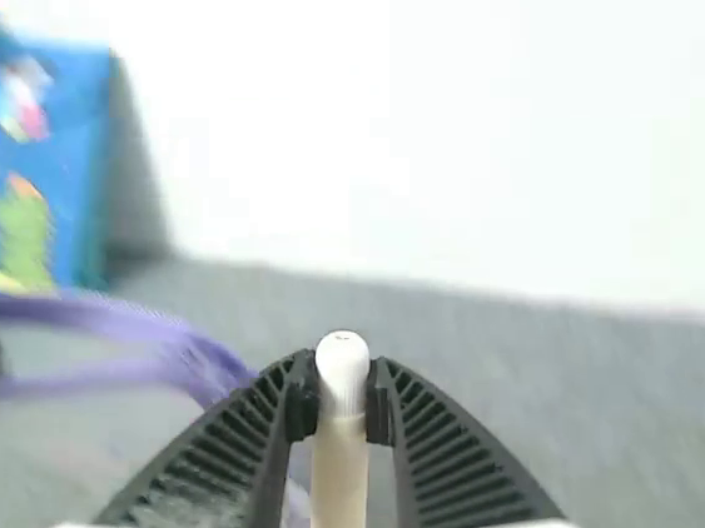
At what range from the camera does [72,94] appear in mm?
550

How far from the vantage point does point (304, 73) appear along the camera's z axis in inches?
19.97

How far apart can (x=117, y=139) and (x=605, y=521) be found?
22.11 inches

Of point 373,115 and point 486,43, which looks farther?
point 373,115

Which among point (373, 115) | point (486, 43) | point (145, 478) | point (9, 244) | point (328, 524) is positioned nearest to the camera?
point (145, 478)

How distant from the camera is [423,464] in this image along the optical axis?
0.308 ft

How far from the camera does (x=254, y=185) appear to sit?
58.7cm

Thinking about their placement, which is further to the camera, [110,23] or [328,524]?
[110,23]

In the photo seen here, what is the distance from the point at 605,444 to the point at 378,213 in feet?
0.946

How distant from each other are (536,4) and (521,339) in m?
0.272

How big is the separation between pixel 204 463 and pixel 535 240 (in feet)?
1.558

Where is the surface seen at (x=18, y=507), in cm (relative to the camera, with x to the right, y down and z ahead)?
(-22.2, 16.2, 38.8)

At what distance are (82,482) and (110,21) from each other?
40.2 centimetres

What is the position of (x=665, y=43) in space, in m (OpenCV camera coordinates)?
(0.232, -0.164, 0.406)

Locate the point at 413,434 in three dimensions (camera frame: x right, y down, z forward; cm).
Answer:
(1.1, 3.1, 10.2)

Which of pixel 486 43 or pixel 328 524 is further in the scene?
pixel 486 43

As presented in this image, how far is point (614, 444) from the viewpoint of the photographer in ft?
1.267

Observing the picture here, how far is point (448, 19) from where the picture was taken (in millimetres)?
447

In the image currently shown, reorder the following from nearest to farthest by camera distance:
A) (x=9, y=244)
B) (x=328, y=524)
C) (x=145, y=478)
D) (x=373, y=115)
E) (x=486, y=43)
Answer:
(x=145, y=478)
(x=328, y=524)
(x=486, y=43)
(x=373, y=115)
(x=9, y=244)

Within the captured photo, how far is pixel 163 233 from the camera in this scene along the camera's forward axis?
2.166ft

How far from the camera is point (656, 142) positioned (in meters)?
0.444

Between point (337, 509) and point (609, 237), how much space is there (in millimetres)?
436

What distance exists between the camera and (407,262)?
57.7 cm
